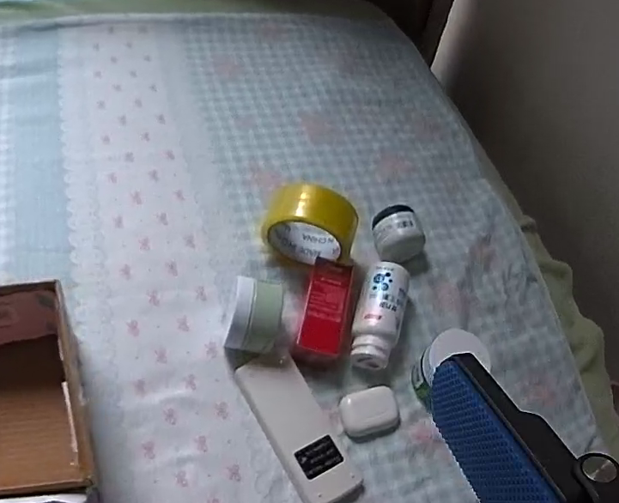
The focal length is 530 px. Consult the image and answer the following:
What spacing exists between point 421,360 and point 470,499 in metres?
0.166

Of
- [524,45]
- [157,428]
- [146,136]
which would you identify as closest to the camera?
[157,428]

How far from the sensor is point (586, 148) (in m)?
0.754

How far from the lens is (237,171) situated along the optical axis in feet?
2.157

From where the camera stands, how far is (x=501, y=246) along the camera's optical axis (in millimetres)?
694

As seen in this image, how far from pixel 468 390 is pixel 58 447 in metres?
0.444

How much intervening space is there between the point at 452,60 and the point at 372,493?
836 millimetres

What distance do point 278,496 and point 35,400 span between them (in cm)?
25.0

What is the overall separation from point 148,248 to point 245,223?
11.9 cm

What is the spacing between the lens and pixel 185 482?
0.452 meters

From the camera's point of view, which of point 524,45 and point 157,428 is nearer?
point 157,428

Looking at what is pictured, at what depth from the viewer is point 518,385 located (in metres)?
0.596

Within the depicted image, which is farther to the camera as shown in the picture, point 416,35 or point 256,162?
point 416,35

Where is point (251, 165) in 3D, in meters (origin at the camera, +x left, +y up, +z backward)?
(0.074, 0.111, -0.669)

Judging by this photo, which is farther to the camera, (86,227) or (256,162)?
(256,162)

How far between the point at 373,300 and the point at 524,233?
1.014ft

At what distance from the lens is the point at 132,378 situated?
491 millimetres

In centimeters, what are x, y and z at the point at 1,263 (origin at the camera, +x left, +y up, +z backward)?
(33.1, -1.7, -50.3)

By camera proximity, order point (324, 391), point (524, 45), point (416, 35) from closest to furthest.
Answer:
1. point (324, 391)
2. point (524, 45)
3. point (416, 35)

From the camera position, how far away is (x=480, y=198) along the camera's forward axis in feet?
2.415

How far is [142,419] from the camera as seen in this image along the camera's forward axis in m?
0.473

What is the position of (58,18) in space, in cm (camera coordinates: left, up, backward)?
(38.9, 37.2, -71.3)

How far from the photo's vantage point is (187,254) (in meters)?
0.578
